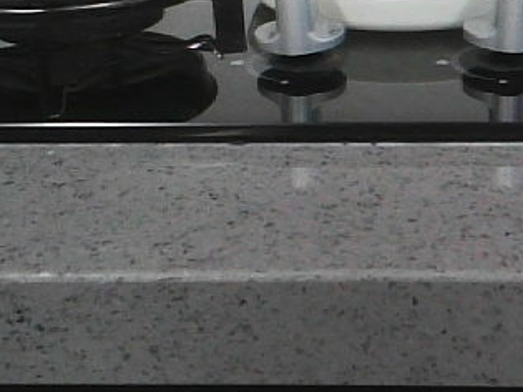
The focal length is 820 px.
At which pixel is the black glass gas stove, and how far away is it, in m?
(176, 27), 0.836 m
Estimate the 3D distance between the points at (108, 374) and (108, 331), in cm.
1.6
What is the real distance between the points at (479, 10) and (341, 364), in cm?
21.2
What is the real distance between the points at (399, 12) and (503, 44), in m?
0.07
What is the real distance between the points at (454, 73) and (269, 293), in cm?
20.1
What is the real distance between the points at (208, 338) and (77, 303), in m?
0.04
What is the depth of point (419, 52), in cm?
40.7
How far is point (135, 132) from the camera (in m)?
0.31
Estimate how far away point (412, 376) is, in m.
0.24
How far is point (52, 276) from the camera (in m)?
0.24
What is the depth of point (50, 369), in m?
0.25
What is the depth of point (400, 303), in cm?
23.5
